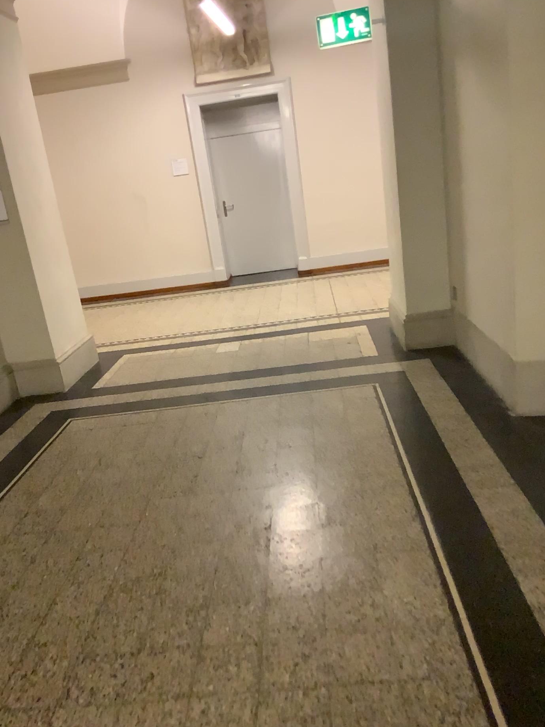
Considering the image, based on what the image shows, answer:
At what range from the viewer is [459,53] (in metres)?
3.46

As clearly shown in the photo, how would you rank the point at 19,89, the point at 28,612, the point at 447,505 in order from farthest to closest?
the point at 19,89, the point at 447,505, the point at 28,612

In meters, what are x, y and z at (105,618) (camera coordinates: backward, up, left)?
(-2.20, -0.89, 0.58)

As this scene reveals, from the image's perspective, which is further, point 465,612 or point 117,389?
point 117,389

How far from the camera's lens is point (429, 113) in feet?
13.9

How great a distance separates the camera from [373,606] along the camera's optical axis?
2.08m

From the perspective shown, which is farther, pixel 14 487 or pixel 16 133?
pixel 16 133

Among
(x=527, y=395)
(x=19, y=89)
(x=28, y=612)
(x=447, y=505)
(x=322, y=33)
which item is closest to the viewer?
(x=28, y=612)

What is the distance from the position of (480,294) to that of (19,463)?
2888 millimetres

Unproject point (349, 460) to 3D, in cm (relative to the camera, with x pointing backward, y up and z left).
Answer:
(-311, -48, -38)

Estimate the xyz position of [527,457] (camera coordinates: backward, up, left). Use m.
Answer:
(-2.85, -0.43, -1.15)

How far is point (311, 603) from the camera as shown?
7.03 ft

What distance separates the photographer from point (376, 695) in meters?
1.74

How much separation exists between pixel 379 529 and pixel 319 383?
182 centimetres

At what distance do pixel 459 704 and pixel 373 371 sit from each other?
2.77 m

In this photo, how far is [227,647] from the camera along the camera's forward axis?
1997 mm

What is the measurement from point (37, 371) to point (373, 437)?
2.80 meters

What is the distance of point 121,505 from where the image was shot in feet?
9.80

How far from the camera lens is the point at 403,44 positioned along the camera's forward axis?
13.5 feet

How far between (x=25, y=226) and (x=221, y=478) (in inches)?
105

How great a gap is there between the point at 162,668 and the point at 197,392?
2.60 metres

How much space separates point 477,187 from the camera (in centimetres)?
353

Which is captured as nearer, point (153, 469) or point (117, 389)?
point (153, 469)
